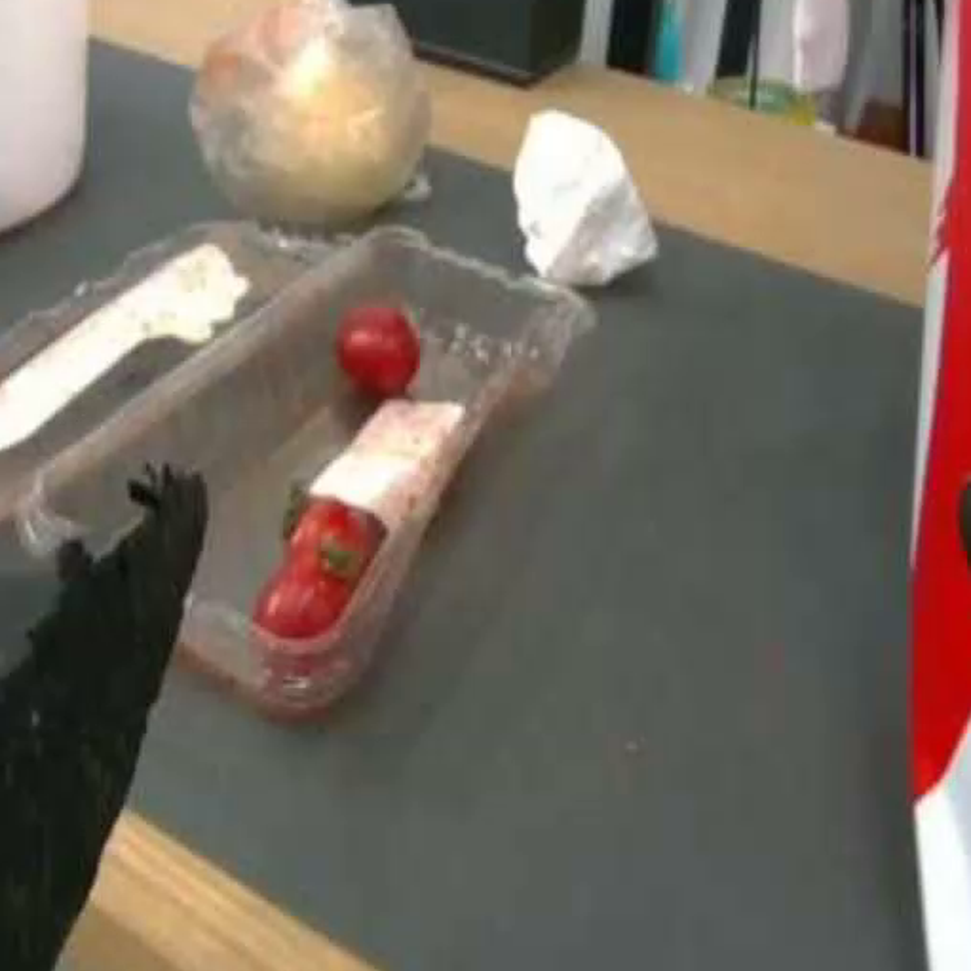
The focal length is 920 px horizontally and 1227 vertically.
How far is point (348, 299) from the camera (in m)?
0.367
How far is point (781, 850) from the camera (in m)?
0.235
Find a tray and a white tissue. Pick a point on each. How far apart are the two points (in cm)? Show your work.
Tray: pixel (261, 417), depth ≈ 32.6 cm
White tissue: pixel (584, 217), depth ≈ 42.4 cm
Gap across the image ≈ 14.3 cm
Depth gap = 42.4 - 32.6 = 9.8 cm
Total distance = √(gap across the image² + depth gap²) = √(14.3² + 9.8²) = 17.3 cm
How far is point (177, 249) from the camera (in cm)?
41.8
